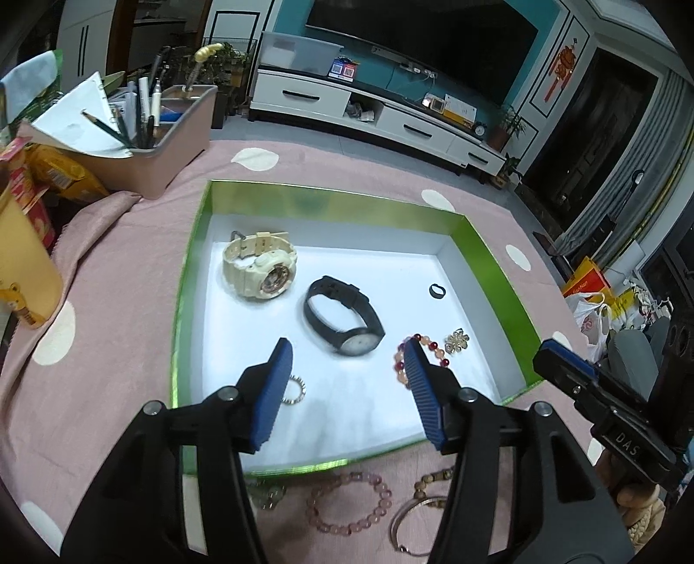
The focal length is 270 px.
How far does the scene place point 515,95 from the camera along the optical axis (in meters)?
1.59

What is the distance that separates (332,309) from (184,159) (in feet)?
0.93

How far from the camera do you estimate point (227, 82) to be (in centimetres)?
127.1

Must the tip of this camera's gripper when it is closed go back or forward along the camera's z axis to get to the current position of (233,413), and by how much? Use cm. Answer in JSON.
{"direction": "back", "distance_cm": 6.2}

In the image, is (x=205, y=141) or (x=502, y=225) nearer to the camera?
(x=205, y=141)

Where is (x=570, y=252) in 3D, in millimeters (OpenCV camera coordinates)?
(1900, -194, 1669)

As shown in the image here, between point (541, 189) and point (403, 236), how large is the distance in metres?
3.04

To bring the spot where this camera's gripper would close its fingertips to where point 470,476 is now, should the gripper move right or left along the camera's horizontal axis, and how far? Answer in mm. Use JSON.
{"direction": "right", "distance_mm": 29}

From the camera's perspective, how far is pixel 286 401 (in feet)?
0.56

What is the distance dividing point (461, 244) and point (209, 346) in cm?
28.2

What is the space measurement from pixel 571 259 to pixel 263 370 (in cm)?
247.0

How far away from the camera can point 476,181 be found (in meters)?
2.06

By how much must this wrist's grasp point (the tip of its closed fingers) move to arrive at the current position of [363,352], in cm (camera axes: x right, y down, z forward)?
(1.3, 2.7, 7.8)

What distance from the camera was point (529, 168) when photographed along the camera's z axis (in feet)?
7.24

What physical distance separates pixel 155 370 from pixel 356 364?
15.9cm

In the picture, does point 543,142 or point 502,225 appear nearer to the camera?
point 502,225

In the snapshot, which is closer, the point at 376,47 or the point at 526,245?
the point at 526,245

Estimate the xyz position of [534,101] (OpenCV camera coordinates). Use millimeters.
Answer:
(1731, -1608, 1603)

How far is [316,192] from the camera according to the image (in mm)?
224

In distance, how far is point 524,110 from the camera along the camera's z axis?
66.93 inches

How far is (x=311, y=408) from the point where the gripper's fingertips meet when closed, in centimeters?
7.9

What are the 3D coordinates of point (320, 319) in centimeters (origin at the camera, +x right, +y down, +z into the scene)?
(-2.0, 3.3, 19.9)

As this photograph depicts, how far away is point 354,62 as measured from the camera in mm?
1370

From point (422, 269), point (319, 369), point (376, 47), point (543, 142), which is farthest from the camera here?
point (543, 142)

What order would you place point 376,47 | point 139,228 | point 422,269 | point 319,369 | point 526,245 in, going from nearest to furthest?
point 319,369
point 139,228
point 422,269
point 526,245
point 376,47

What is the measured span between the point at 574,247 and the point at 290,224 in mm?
2428

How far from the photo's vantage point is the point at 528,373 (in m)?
0.20
